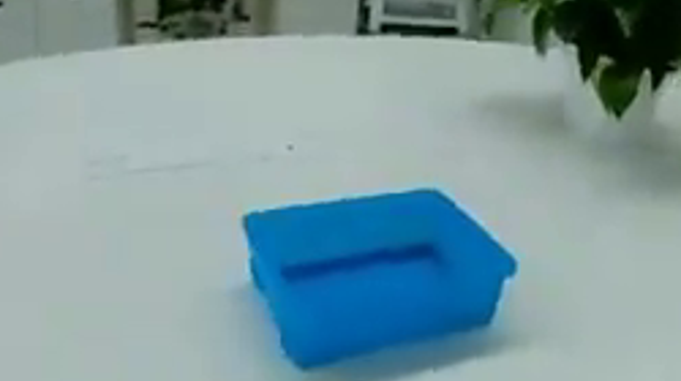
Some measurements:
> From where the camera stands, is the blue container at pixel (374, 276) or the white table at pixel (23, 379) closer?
The white table.
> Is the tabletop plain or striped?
Plain
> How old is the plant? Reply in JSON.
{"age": null, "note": "can't tell from the photo"}
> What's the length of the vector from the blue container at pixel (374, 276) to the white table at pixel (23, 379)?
About 25.6 centimetres.
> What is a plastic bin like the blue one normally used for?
Holding or storing small items
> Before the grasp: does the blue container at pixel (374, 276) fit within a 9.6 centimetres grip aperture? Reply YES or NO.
NO.
